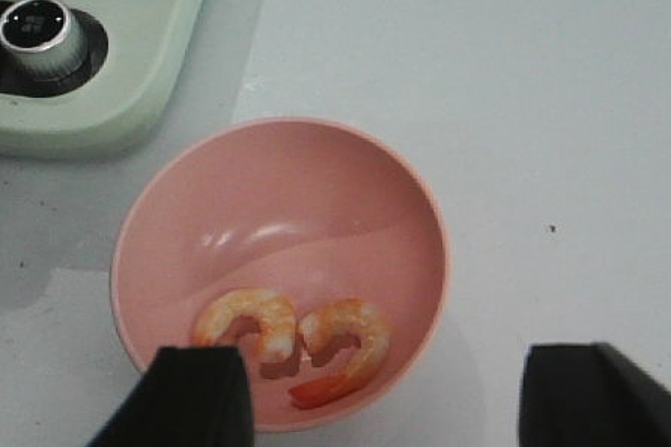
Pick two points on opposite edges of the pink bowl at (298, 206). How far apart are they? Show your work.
Real size ~ 13.2 cm
Opposite edges: (142, 193), (426, 341)
Size in the image = sqrt((426 - 142)**2 + (341 - 193)**2) = 320 px
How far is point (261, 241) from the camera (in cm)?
35.1
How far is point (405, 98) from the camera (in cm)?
40.4
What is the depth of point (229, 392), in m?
0.10
